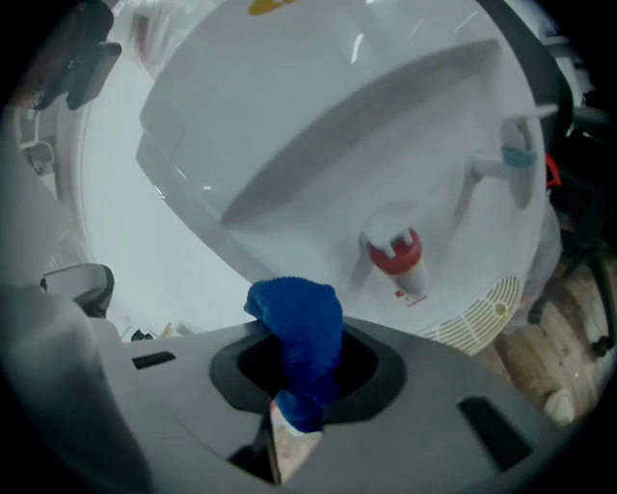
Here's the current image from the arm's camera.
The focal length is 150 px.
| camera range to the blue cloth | 6.7 centimetres |
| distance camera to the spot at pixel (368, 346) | 6.0 centimetres |
